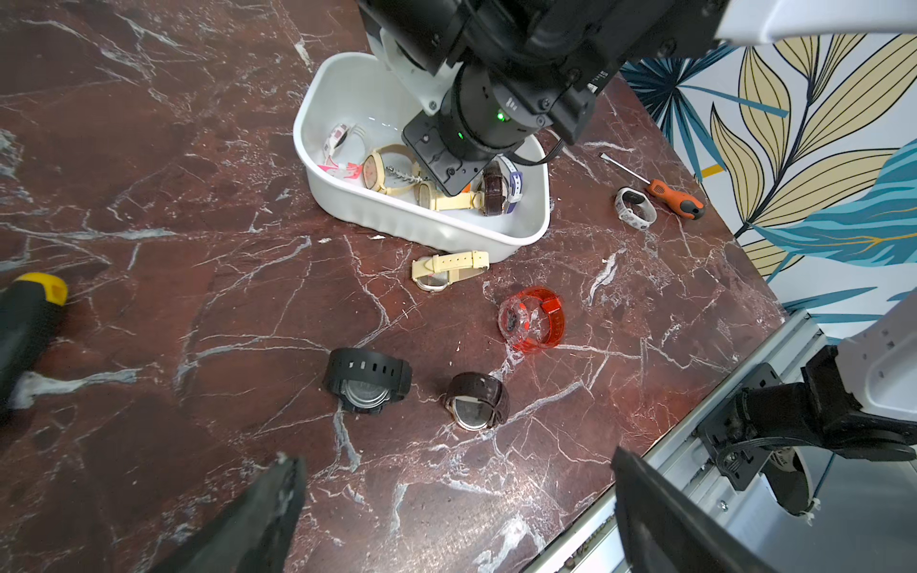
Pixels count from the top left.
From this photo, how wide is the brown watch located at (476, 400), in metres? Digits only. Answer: 0.052
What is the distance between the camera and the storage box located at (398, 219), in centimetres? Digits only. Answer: 29.1
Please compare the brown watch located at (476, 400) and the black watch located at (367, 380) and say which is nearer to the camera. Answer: black watch
